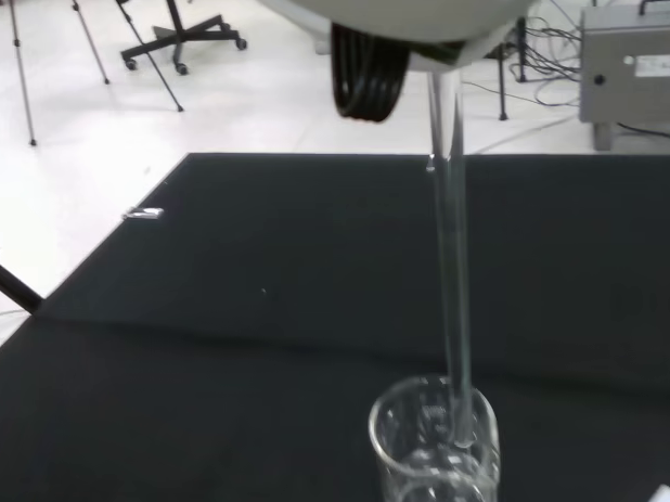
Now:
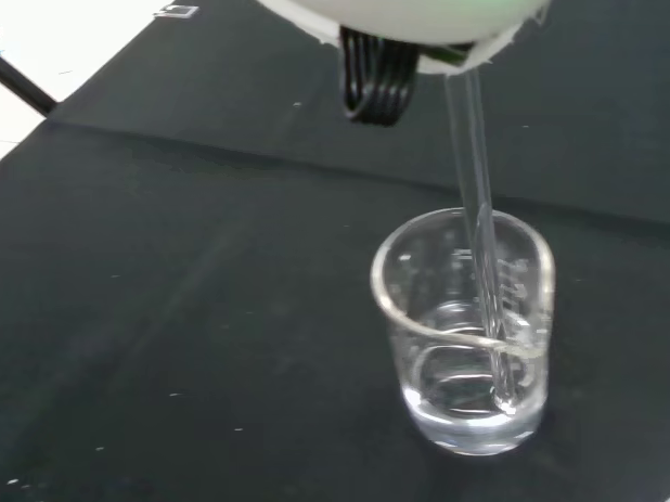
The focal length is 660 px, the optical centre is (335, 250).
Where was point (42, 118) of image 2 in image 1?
[28, 314]
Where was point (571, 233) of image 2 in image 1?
[498, 387]
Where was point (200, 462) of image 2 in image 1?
out of view
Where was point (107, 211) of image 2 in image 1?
[105, 396]
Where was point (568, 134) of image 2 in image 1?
[483, 308]
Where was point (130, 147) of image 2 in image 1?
[118, 336]
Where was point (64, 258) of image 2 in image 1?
[70, 441]
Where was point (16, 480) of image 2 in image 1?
out of view
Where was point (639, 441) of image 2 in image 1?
out of view
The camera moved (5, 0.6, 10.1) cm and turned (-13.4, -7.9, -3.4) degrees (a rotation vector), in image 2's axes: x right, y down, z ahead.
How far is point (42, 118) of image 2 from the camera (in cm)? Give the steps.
Match in image 1: (28, 314)
Lens distortion: small
Without the rotation = (28, 314) rotated by (13.4, 7.9, 3.4) degrees = (132, 144)
Shift in x = 132 − 42 = 90 px
Pixels from centre = 132 − 335 = -203 px
Depth = (focal length × move right − pixels from centre × move ahead) ÷ shift = (660 × 5 − (-203) × 10.1) ÷ 90 = (3300 − (-2050.3)) ÷ 90 = 5350.3 ÷ 90 = 59.4 cm
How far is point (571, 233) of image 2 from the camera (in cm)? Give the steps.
Match in image 1: (498, 387)
Lens distortion: small
Without the rotation = (498, 387) rotated by (13.4, 7.9, 3.4) degrees = (590, 245)
Shift in x = 590 − 571 = 19 px
Pixels from centre = 590 − 335 = 255 px
Depth = (focal length × move right − pixels from centre × move ahead) ÷ shift = (660 × 5 − 255 × 10.1) ÷ 19 = (3300 − 2575.5) ÷ 19 = 724.5 ÷ 19 = 38.1 cm
